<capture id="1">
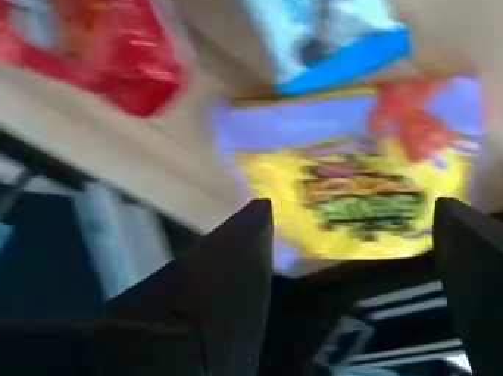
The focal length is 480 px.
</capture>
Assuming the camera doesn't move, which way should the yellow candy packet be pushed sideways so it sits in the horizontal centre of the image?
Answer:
left
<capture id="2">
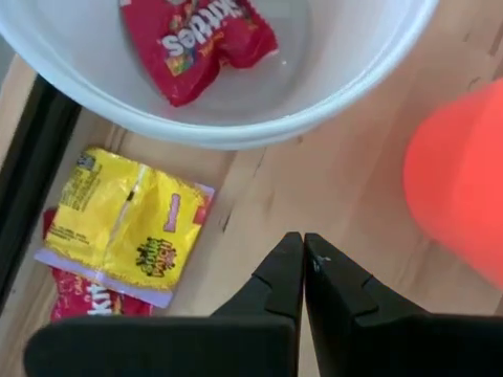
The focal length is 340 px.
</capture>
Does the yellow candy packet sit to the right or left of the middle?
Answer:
left
